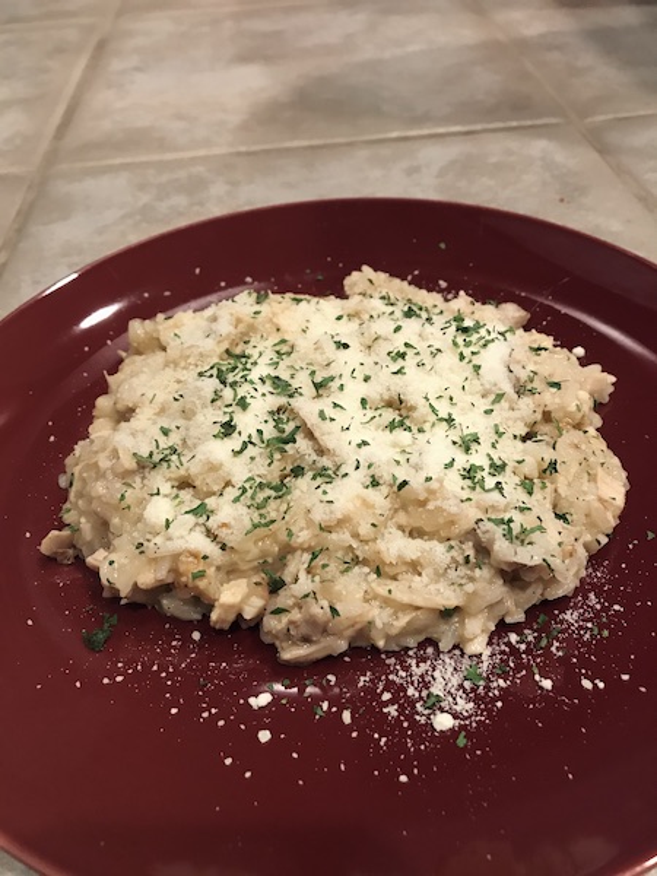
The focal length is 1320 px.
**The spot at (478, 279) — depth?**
approx. 51.4 centimeters

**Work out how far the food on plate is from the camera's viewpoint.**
approx. 43.6 centimeters

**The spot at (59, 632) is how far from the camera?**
approx. 42.8 centimeters

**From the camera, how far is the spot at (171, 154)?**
approx. 65.3 centimeters

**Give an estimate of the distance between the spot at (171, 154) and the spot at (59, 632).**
approx. 30.4 centimeters

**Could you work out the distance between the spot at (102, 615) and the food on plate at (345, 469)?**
approx. 9.3 centimeters

